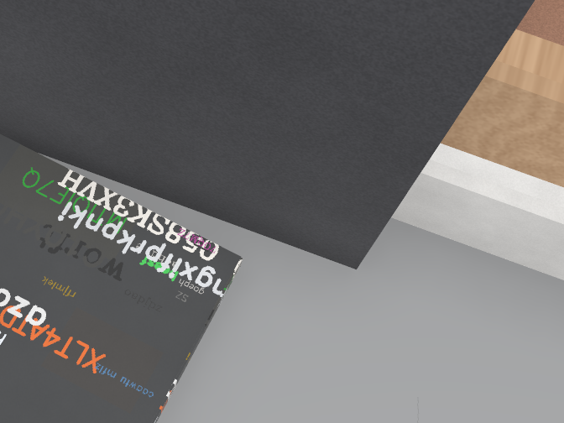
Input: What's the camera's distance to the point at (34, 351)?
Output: 419 millimeters
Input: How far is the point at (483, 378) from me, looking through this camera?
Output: 456 millimeters
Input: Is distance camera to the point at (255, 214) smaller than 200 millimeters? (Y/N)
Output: N
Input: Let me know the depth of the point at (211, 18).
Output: 308 millimeters
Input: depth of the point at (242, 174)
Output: 412 millimeters
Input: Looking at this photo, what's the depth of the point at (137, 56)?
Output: 347 millimeters
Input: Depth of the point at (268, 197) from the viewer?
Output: 424 millimeters
